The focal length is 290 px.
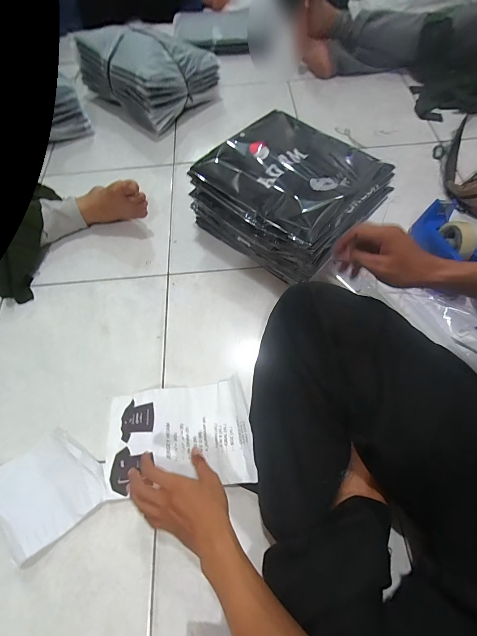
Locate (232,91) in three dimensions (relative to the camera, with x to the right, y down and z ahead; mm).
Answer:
(-21, -785, 993)

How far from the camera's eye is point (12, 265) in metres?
0.686

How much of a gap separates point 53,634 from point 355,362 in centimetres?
59.5

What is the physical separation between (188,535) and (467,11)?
149.9cm

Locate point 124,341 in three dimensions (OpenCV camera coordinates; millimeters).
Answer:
(-247, 51, 620)

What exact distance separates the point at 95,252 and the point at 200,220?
0.916 ft

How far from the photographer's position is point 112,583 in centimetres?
44.6

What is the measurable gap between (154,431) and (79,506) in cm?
16.7

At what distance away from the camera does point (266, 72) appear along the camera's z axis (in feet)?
3.750

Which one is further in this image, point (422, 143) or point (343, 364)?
point (422, 143)

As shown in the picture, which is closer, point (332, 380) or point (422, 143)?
point (332, 380)

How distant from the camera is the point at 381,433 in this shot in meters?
0.366

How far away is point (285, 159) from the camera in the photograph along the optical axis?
59.3 cm

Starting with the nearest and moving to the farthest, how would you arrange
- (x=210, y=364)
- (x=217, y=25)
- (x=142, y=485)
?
1. (x=142, y=485)
2. (x=210, y=364)
3. (x=217, y=25)

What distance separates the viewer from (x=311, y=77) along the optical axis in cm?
102.8

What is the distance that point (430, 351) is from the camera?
41.4 cm

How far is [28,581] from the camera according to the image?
17.73 inches

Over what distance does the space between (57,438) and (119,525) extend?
0.640 ft

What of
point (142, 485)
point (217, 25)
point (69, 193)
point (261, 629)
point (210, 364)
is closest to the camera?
point (261, 629)

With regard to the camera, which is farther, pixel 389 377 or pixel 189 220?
pixel 189 220

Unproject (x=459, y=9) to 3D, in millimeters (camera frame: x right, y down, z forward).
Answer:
(673, -940, 874)

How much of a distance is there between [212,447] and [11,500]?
1.147 feet

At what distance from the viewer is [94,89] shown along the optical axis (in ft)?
3.178
